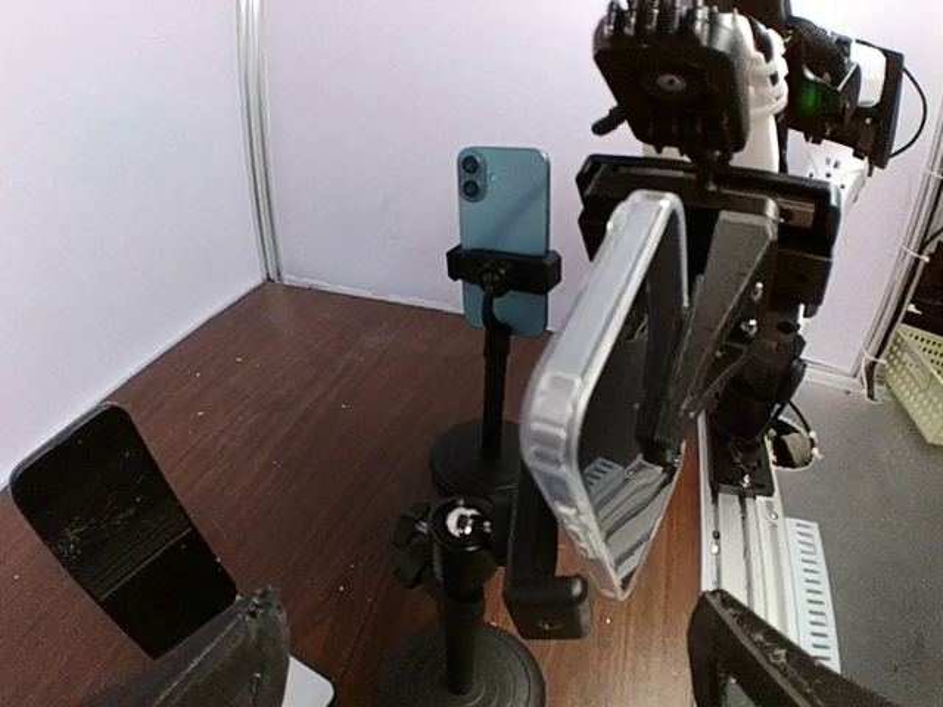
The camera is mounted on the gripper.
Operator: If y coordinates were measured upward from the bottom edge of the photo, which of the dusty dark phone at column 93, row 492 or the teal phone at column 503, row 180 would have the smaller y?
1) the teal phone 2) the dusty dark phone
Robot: 2
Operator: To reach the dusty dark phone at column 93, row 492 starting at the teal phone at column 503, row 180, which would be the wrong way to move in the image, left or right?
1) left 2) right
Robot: 2
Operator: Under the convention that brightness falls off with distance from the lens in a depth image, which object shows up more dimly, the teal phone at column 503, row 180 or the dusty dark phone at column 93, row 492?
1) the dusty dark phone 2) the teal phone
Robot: 2
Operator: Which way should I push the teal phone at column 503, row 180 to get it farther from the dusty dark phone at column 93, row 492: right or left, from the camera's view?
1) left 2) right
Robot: 2
